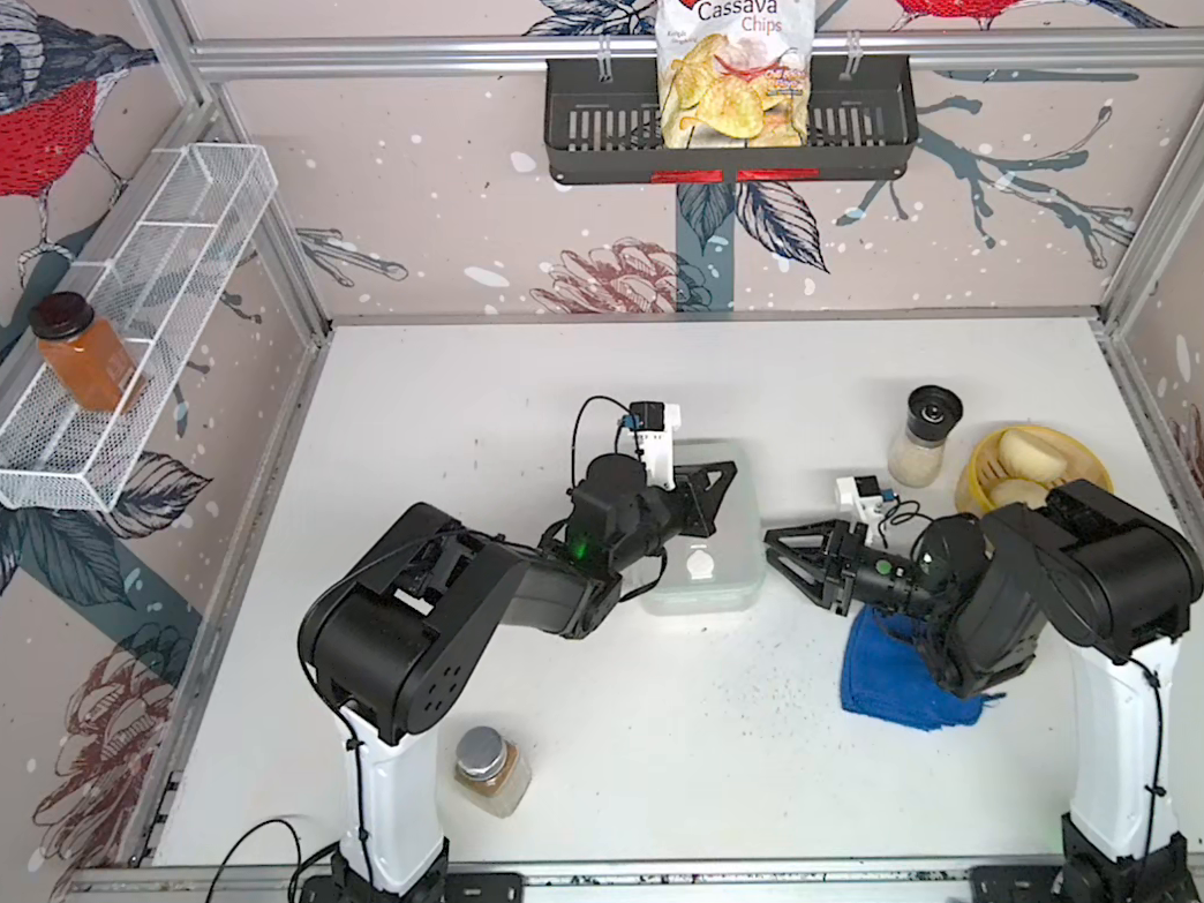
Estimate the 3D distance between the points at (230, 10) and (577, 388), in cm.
61.0
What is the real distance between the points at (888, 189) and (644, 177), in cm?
39.9
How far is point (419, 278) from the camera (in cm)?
122.8
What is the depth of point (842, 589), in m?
0.853
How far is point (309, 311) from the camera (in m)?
1.231
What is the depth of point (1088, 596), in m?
0.556
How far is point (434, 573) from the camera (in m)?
0.582
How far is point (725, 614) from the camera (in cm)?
92.3
